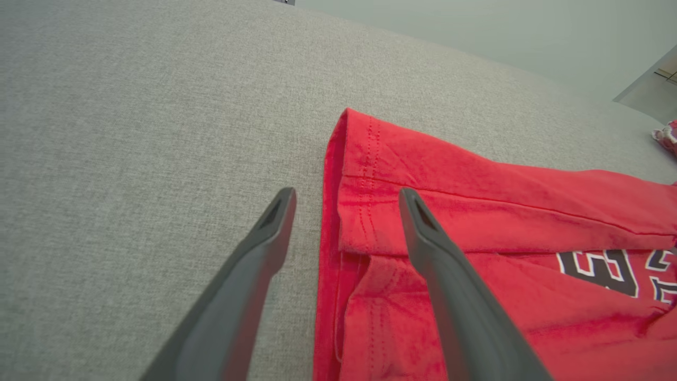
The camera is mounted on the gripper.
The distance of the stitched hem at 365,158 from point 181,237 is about 9.4 cm.
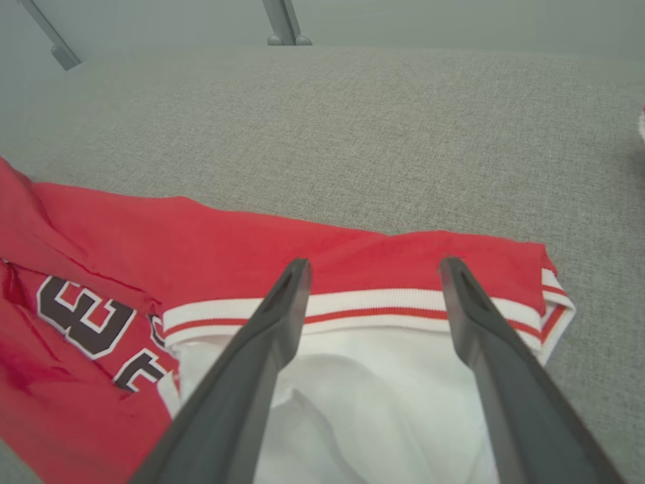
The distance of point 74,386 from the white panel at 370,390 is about 14.1 cm.
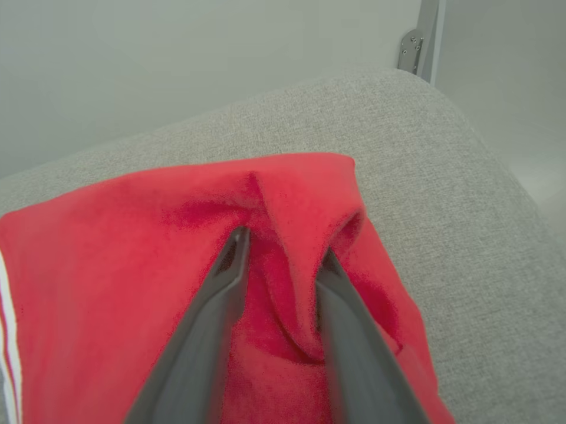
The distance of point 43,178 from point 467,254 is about 27.8 cm.
